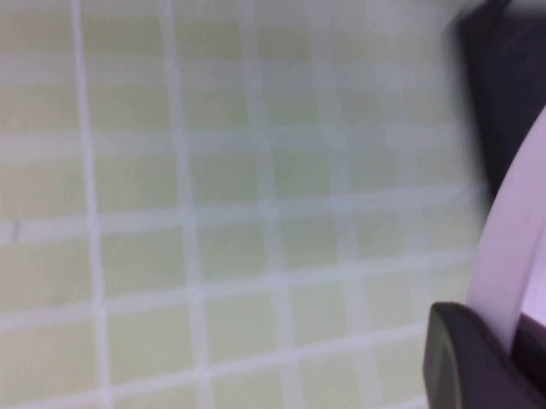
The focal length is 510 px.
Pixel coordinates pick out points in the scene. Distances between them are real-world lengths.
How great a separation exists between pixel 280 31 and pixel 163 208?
16.2cm

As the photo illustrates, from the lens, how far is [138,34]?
34.2 centimetres

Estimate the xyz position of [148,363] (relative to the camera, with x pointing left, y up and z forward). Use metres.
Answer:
(0.066, -0.083, 0.284)

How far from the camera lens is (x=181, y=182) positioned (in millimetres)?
328

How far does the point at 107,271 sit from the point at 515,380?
25.1 centimetres

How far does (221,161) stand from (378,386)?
0.177m

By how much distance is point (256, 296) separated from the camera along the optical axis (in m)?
0.320

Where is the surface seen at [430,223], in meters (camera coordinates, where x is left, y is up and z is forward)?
(-0.121, -0.009, 0.388)

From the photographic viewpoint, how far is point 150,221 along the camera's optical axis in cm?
31.3

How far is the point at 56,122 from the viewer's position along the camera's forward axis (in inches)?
12.24

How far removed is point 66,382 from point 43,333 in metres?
0.028

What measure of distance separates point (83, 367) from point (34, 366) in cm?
2.3

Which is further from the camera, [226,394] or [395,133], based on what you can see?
[395,133]

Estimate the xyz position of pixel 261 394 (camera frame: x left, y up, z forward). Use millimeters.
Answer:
(5, -106, 301)

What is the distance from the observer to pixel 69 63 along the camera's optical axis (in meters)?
0.323

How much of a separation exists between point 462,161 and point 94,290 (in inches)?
11.77

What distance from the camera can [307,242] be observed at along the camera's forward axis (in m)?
0.345

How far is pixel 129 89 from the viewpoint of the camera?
1.094 feet

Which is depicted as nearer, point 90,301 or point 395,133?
point 90,301

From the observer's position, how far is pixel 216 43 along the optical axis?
1.183 feet
